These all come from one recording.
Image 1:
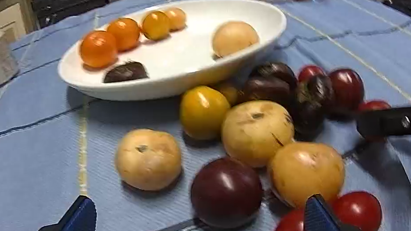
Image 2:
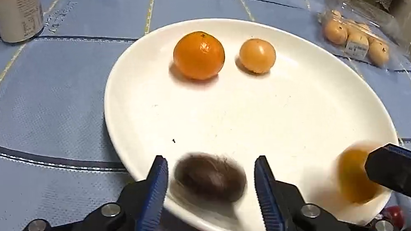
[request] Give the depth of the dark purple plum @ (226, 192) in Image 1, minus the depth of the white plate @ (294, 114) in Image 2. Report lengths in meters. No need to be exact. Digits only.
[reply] -0.11
